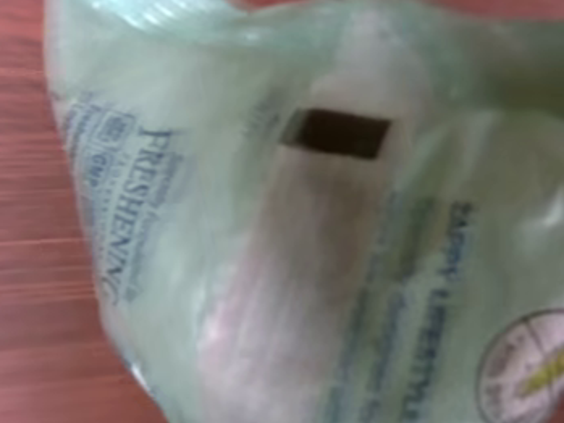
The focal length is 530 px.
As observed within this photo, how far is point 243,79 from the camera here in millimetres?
154

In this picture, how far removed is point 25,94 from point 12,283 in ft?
0.186

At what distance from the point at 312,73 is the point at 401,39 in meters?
0.030

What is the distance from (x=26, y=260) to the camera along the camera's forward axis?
6.32 inches

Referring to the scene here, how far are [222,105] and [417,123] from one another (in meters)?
0.061

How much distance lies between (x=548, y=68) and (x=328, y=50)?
0.077 meters

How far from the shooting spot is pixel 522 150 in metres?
0.173

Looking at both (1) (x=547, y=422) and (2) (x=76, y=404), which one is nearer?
(2) (x=76, y=404)

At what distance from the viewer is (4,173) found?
0.154m

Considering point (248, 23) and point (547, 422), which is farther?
point (547, 422)

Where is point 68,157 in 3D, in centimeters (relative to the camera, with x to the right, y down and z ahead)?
(-6.1, -1.5, 15.4)

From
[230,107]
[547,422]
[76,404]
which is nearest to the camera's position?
[230,107]

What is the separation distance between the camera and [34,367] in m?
0.168

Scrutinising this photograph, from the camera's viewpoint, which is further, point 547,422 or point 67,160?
point 547,422

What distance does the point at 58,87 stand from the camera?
0.150 metres

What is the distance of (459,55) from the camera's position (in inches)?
6.54

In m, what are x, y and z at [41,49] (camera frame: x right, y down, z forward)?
(-0.067, -0.045, 0.150)

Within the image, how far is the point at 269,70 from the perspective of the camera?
0.156 m

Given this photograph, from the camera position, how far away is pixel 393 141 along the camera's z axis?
0.163 m

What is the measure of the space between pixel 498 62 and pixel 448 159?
3.6cm

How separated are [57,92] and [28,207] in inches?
1.37

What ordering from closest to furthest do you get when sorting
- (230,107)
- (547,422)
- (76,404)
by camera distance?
(230,107) < (76,404) < (547,422)

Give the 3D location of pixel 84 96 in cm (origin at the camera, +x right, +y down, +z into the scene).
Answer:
(-5.4, -3.2, 14.8)
